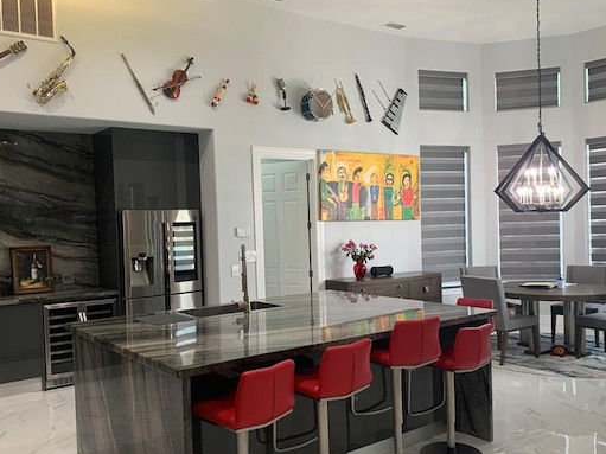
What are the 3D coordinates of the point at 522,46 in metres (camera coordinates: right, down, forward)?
(2.97, -2.44, 8.26)

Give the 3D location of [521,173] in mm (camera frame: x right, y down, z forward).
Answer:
(2322, -567, 6452)

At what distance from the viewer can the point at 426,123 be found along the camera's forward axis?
318 inches

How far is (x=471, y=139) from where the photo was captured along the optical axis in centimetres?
838

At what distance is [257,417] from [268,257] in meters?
4.93

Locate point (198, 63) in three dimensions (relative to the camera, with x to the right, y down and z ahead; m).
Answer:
(-1.04, -1.63, 5.97)

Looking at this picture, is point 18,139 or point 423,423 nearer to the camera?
point 423,423

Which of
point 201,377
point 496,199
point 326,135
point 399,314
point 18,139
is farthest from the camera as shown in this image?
point 496,199

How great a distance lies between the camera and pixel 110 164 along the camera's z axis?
579 cm

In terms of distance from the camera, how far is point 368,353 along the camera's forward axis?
311cm

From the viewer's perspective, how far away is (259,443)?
3183mm

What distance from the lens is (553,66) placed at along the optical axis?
8.22m

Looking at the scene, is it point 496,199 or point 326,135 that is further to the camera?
point 496,199

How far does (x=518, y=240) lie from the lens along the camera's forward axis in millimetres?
8431

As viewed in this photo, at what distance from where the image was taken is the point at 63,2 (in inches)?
201

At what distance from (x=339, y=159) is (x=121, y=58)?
2796 mm

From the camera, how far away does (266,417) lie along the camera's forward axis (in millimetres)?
2689

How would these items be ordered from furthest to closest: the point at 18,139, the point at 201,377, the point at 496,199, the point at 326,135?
1. the point at 496,199
2. the point at 326,135
3. the point at 18,139
4. the point at 201,377

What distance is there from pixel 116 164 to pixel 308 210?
230 cm

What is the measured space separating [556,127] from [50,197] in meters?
6.47

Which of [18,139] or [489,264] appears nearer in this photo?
[18,139]

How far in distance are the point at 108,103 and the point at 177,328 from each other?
9.17 ft

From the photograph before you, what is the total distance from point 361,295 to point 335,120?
300 centimetres
